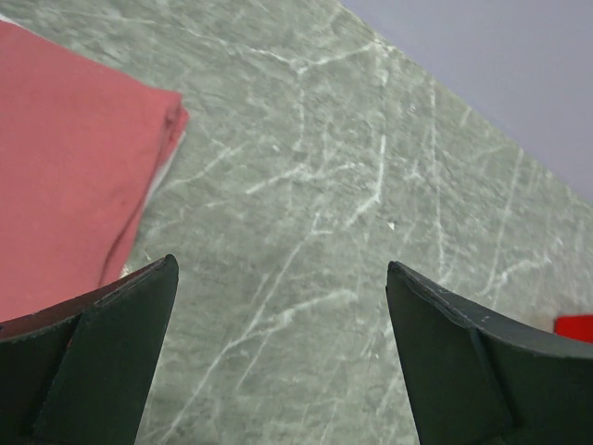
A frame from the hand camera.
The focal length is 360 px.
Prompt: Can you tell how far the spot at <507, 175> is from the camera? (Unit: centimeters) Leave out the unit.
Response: 62.6

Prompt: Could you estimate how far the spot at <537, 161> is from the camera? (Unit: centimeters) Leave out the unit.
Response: 69.2

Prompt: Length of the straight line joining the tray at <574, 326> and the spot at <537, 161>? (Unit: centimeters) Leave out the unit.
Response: 31.2

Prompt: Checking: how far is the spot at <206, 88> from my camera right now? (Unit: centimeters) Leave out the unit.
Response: 37.6

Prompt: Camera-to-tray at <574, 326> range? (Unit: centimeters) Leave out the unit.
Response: 55.8

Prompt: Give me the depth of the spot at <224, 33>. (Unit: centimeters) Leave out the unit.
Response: 40.4

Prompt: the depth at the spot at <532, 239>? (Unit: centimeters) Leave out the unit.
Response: 61.7

